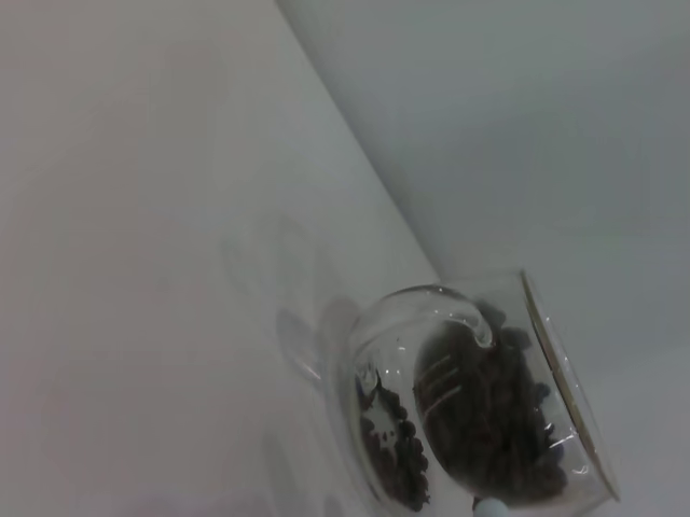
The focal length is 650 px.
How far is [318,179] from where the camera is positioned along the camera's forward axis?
1.191 feet

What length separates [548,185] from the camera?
18.84 inches

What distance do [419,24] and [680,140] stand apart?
193mm

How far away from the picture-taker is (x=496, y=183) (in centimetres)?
48.2

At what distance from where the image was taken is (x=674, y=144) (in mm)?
448

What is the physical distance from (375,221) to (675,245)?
234 mm

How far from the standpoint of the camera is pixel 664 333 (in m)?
0.54

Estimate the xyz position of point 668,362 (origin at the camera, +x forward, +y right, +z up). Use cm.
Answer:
(55.6, 27.7, -8.5)

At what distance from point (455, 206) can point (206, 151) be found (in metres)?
0.28

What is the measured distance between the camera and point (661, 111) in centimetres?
43.6

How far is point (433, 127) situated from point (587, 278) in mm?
178

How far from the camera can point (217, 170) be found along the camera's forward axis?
0.26 m

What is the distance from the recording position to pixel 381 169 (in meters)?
0.48

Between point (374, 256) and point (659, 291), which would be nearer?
point (374, 256)

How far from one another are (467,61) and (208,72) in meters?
0.21

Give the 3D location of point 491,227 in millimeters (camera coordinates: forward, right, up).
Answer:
(505, 118, 26)

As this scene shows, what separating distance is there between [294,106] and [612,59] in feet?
0.68

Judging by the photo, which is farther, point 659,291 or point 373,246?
point 659,291

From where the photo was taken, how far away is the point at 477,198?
49.1 cm

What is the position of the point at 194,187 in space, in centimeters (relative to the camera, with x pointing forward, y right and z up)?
(23.7, -5.1, 2.6)
